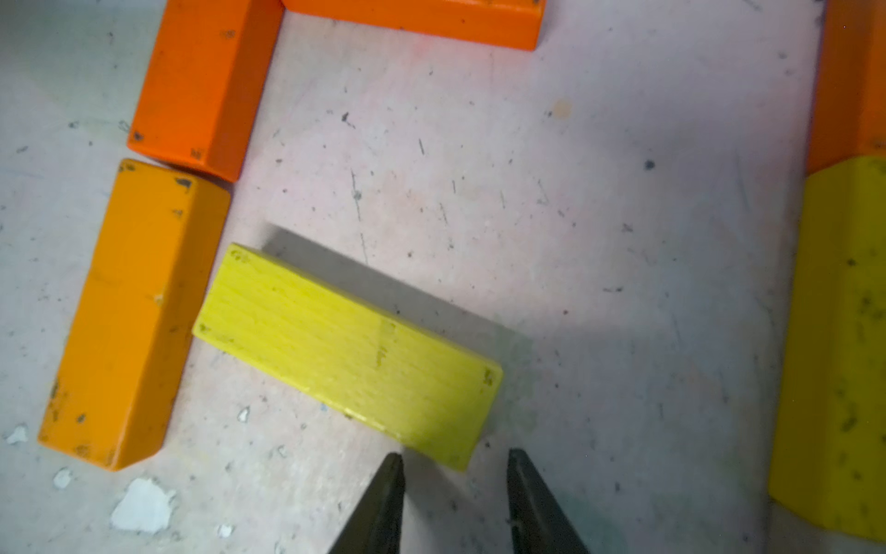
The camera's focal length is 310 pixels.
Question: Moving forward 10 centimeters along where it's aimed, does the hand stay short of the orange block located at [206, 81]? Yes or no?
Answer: No.

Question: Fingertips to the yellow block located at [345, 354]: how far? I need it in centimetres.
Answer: 4.4 centimeters.

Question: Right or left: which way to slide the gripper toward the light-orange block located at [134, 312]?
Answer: Left.

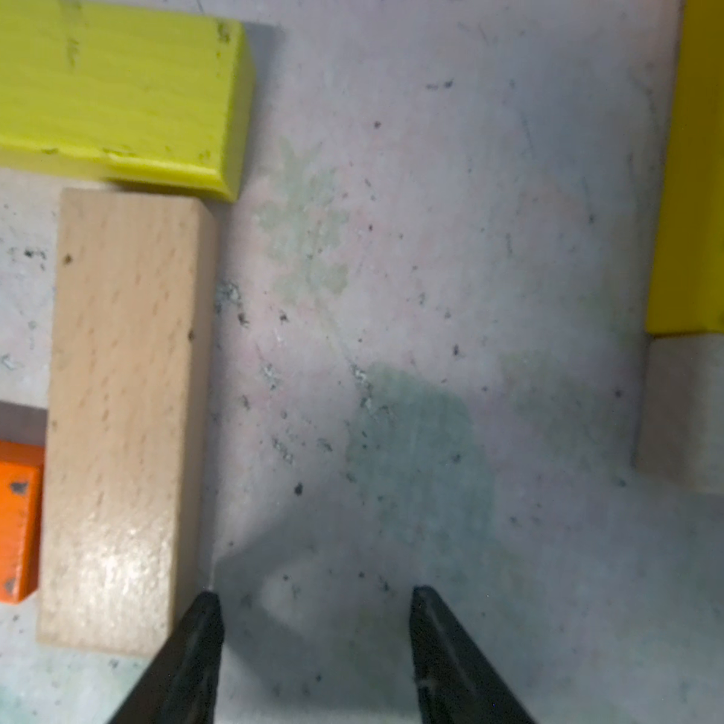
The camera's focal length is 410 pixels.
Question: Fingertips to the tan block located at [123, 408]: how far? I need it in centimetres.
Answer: 5.9 centimeters.

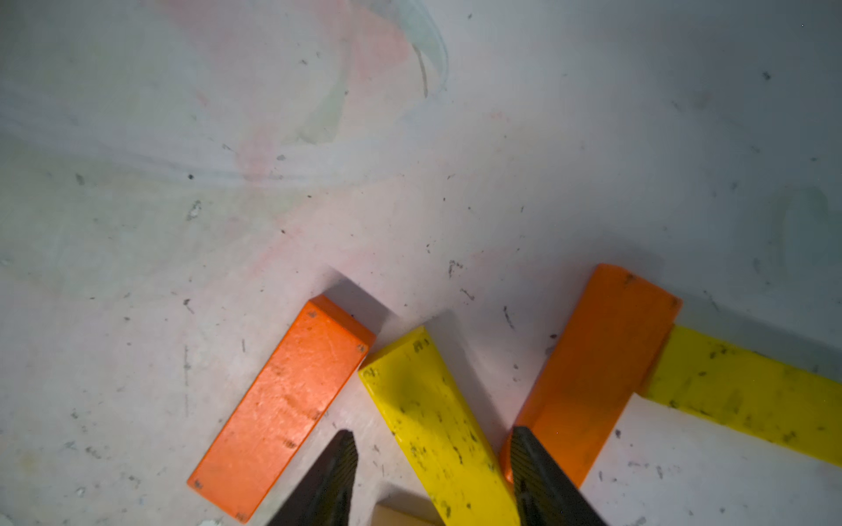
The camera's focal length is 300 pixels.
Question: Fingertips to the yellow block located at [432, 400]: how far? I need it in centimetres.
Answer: 2.2 centimeters.

